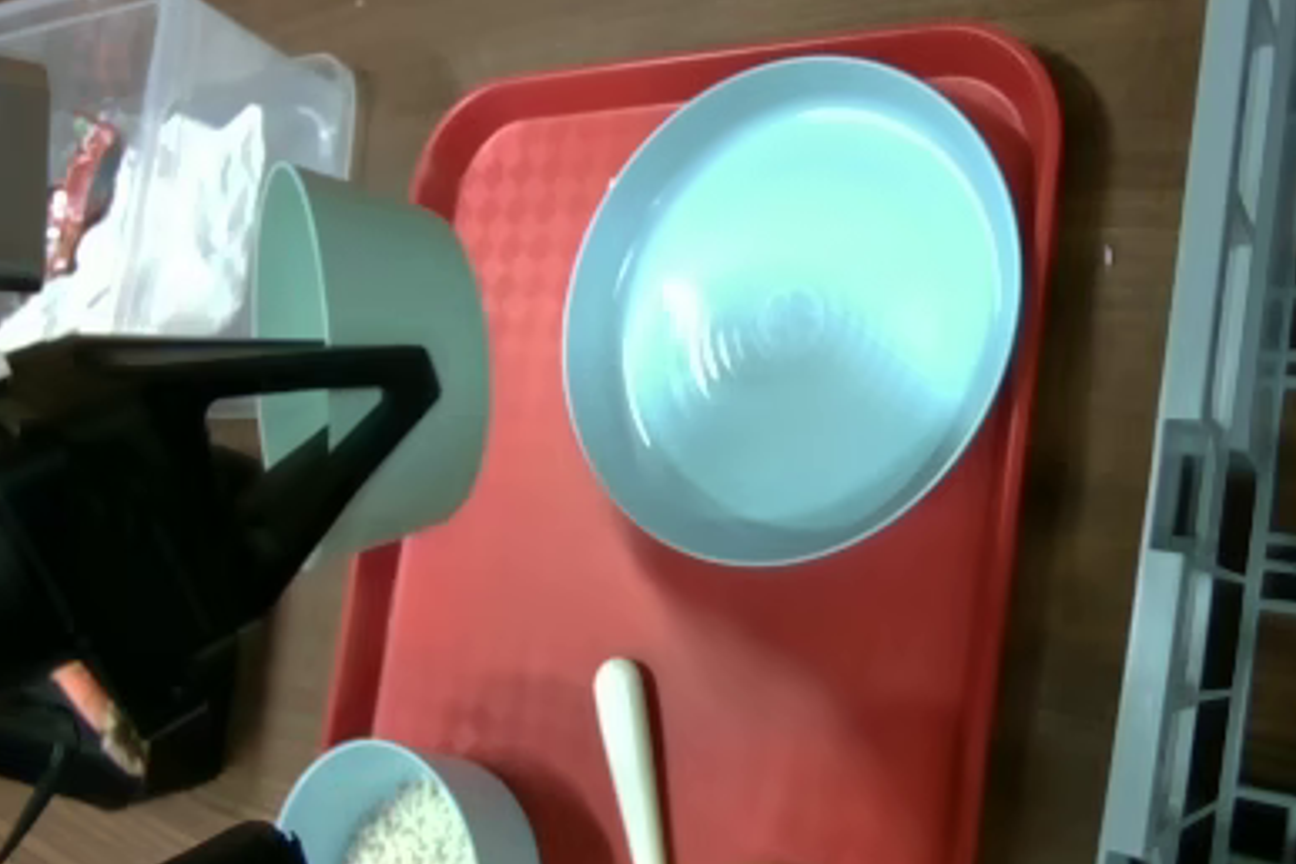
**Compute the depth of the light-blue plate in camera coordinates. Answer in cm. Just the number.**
40.0

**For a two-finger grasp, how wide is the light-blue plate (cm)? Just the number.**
18.4

